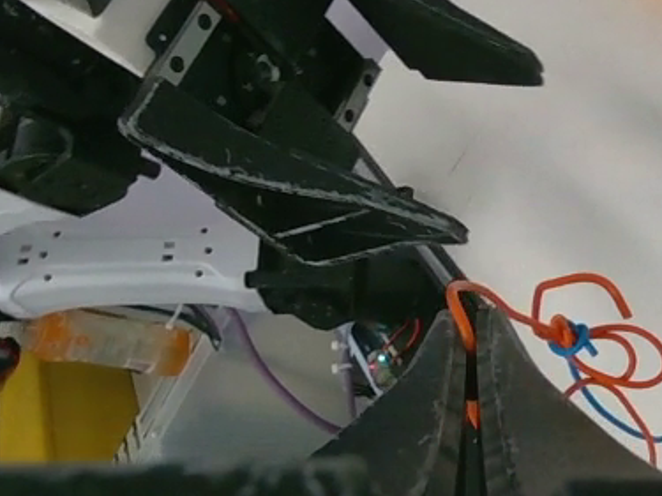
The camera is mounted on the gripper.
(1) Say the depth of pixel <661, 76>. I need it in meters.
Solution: 0.496
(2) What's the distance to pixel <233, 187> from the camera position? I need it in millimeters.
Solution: 297
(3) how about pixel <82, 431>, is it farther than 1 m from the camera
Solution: yes
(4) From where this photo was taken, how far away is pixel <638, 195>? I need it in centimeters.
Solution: 48.8
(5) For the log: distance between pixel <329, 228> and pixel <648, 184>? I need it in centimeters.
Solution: 27.8
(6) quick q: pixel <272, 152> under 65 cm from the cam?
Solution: yes
